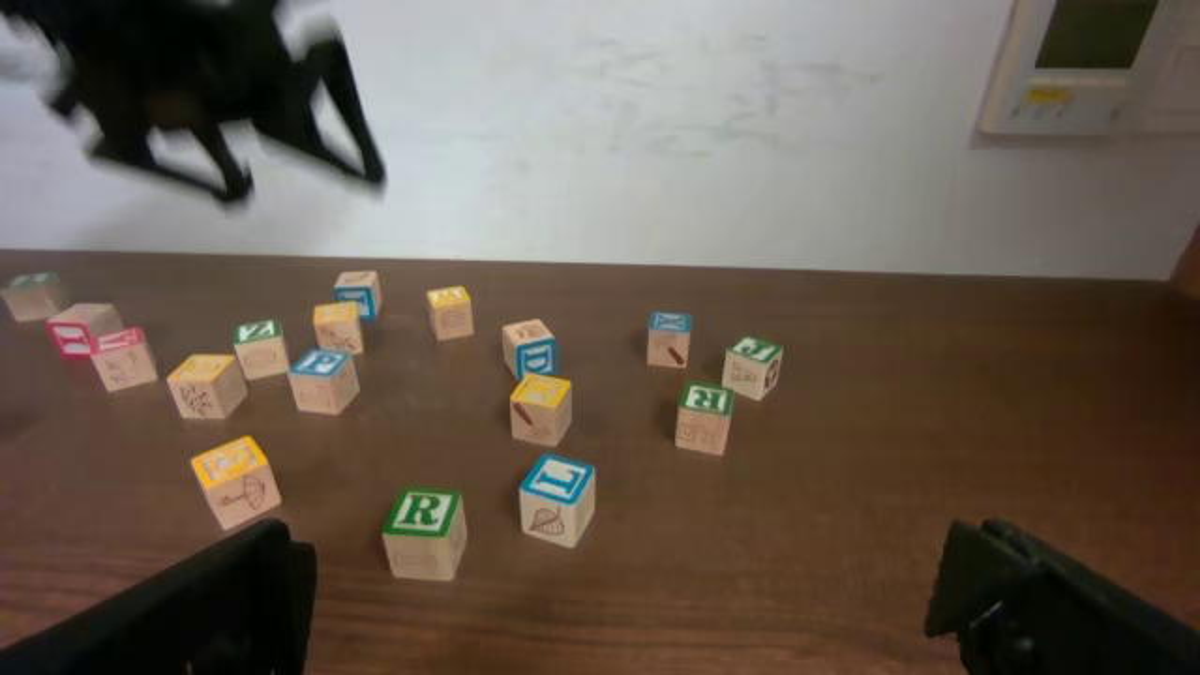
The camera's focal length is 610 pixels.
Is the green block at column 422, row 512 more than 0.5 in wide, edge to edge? Yes.
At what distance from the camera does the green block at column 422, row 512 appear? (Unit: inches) The green block at column 422, row 512 appears at a camera distance of 11.3 in.
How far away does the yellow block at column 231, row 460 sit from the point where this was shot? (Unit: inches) The camera depth at the yellow block at column 231, row 460 is 12.9 in.
